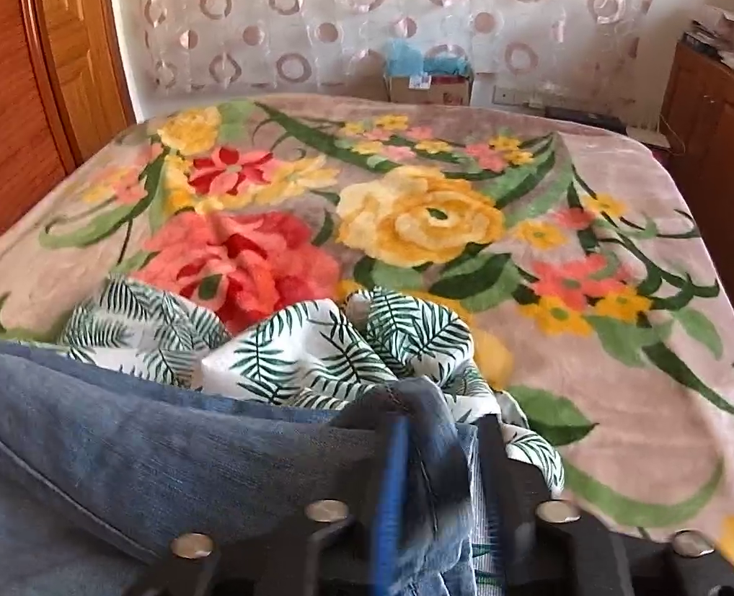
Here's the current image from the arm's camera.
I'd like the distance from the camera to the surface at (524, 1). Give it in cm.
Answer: 133.6 centimeters or so.
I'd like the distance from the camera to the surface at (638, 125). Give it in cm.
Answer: 150.7 centimeters or so.
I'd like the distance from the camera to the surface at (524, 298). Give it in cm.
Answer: 58.5 centimeters or so.
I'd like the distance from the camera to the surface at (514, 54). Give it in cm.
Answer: 147.8 centimeters or so.
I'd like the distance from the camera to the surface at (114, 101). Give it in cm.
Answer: 167.5 centimeters or so.
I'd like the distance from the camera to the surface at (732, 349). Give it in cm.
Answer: 47.2 centimeters or so.
